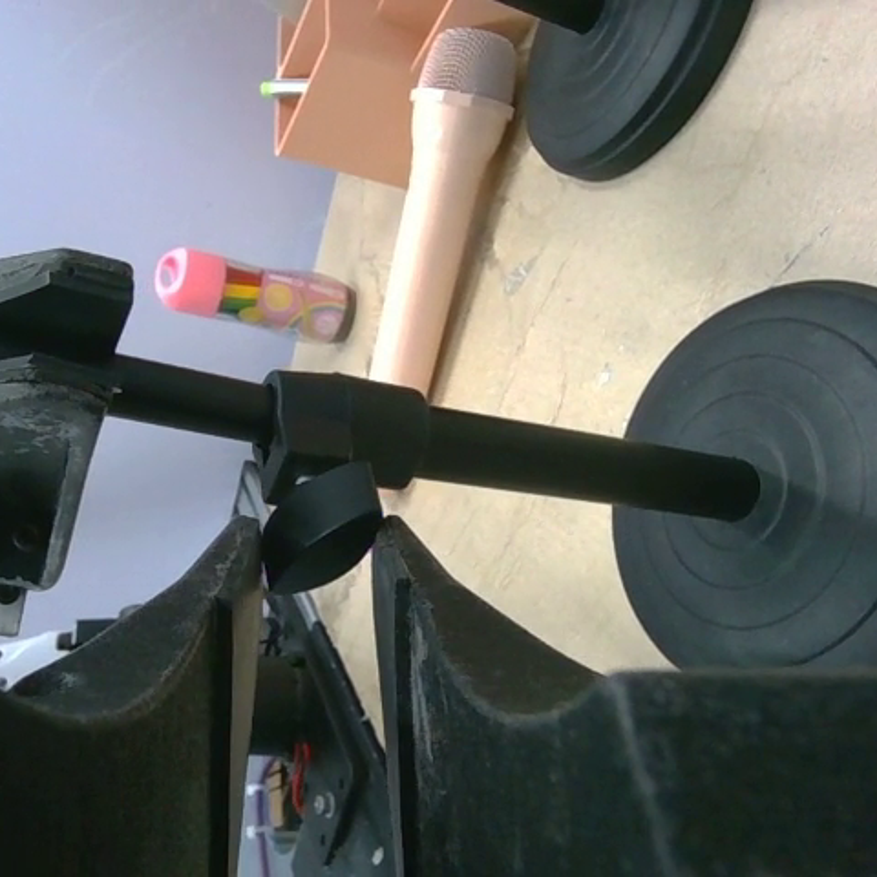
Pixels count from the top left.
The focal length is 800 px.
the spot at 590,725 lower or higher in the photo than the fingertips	lower
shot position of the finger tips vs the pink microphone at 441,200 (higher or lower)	lower
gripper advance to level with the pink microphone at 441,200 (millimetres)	250
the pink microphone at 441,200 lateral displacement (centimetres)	5.7 right
